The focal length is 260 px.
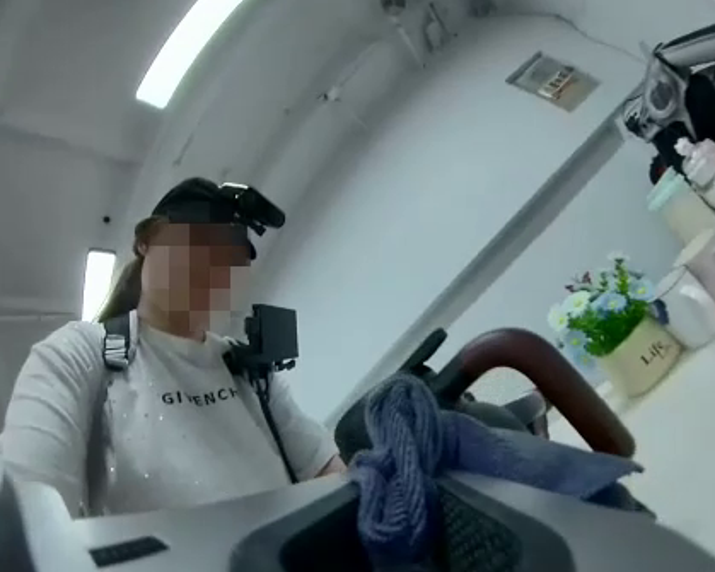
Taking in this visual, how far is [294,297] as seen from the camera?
2449mm

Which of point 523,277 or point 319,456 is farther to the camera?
point 523,277

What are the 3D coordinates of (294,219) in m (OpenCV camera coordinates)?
(-0.632, -0.671, 2.628)

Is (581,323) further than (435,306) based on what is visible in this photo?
No

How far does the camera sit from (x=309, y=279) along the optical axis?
2.358 m

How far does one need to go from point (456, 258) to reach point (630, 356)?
141.8 cm

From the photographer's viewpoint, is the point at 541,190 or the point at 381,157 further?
the point at 381,157

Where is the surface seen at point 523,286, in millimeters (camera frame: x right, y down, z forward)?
(1021, -36, 1414)

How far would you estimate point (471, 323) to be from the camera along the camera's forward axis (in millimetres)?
1564

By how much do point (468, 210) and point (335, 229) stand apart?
1.118 meters

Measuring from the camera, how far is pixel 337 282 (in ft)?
7.060

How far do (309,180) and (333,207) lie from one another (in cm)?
54.9

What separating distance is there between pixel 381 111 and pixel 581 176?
1.720 metres

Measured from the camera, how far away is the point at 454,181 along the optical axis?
168.2cm

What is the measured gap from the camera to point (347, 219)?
7.218 ft

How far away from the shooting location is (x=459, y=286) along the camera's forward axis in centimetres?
166.4

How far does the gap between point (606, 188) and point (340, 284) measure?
2027mm

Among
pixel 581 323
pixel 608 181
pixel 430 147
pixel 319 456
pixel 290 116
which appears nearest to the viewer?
pixel 581 323

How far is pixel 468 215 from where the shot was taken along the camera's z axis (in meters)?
1.587

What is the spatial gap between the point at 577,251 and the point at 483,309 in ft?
2.305

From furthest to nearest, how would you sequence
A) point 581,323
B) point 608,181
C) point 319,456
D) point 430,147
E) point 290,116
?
point 290,116
point 430,147
point 608,181
point 319,456
point 581,323

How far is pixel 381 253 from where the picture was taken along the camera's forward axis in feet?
6.365

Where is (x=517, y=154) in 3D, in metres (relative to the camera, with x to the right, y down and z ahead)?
(0.995, -0.909, 1.449)
